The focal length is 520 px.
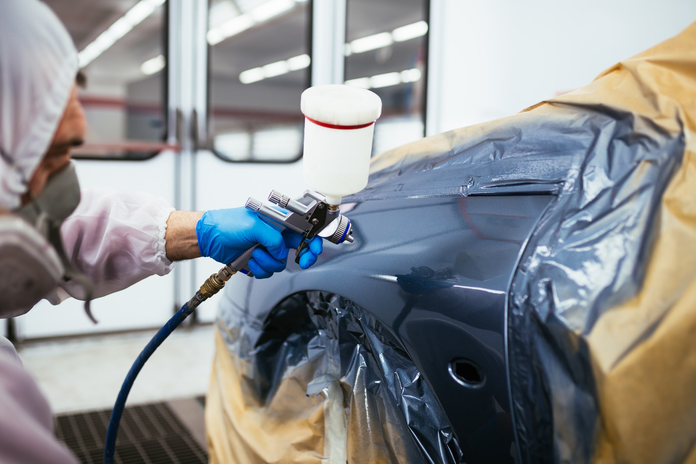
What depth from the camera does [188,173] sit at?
346cm

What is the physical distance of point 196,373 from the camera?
2797 millimetres

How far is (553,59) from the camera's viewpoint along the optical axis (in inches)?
154

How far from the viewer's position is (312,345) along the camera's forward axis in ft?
4.09

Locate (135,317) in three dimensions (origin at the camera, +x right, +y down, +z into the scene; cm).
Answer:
(-140, 56, 342)

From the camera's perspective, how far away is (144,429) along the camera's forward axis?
217cm

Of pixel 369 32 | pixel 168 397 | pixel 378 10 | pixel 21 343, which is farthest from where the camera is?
pixel 369 32

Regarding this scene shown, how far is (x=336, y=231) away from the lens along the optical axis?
1.07m

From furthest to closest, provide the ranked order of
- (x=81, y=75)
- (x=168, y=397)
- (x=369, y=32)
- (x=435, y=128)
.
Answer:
(x=369, y=32)
(x=435, y=128)
(x=168, y=397)
(x=81, y=75)

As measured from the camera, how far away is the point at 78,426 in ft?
7.11

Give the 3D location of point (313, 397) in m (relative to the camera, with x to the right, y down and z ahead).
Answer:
(-0.08, 0.38, 1.18)

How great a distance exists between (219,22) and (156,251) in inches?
110

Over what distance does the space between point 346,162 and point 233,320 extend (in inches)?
28.7

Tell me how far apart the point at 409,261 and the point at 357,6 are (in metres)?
9.39

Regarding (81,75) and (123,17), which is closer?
(81,75)

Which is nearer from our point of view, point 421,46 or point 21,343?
point 21,343

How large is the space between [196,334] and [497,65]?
2988 millimetres

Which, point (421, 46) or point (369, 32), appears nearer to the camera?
point (421, 46)

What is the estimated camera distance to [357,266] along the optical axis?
3.38ft

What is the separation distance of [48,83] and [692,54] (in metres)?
1.01

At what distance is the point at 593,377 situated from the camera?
0.69 meters

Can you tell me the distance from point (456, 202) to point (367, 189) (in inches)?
15.1

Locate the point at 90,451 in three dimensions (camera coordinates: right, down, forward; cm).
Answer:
(-96, 82, 195)
